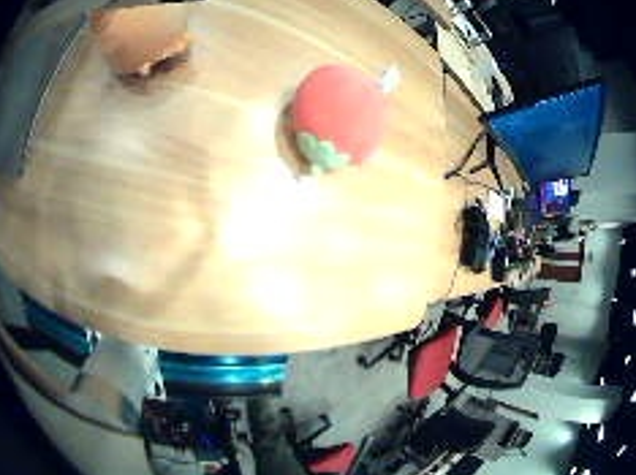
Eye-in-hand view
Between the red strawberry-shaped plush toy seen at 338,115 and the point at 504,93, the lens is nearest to the red strawberry-shaped plush toy seen at 338,115.
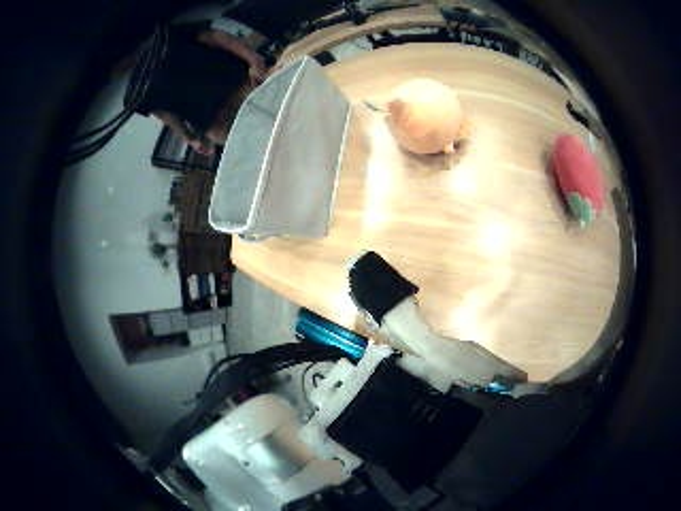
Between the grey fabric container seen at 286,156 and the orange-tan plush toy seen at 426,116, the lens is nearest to the orange-tan plush toy.
